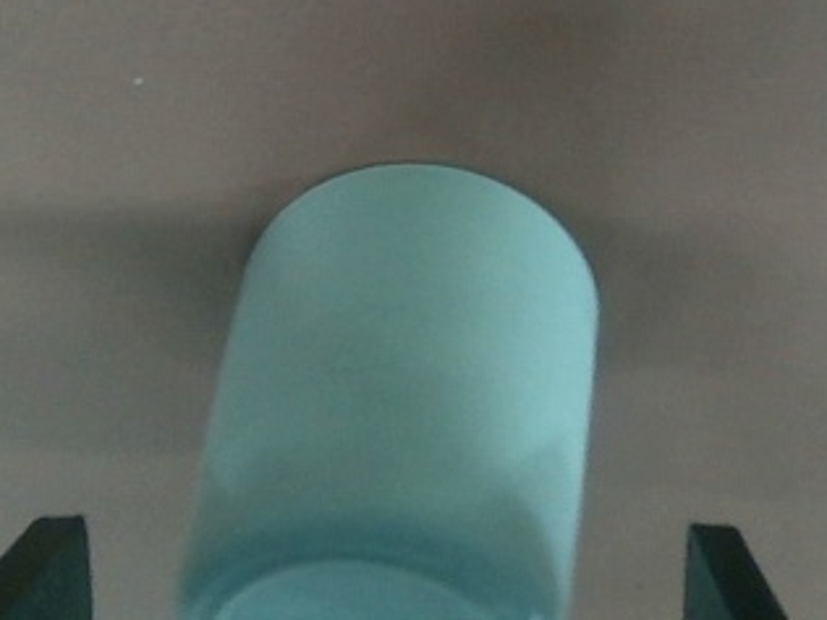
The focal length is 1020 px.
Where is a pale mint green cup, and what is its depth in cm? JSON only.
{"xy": [380, 555], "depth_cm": 13.1}
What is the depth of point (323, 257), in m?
0.183
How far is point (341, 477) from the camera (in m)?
0.137
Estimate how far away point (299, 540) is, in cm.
13.3
